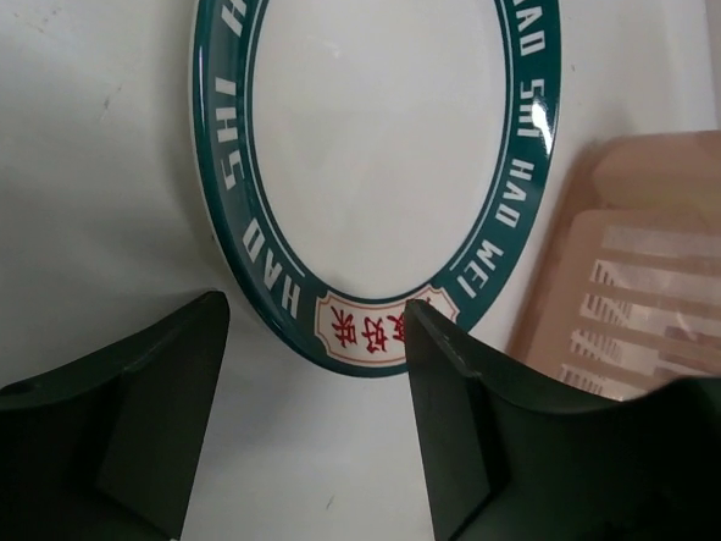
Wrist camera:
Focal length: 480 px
the lettered-rim plate at (348, 334) left/right of gripper	Right.
the small round white blue-rimmed plate at (375, 92) sideways correction	2.2 centimeters right.
the small round white blue-rimmed plate at (375, 92) camera distance	17.9 centimeters.
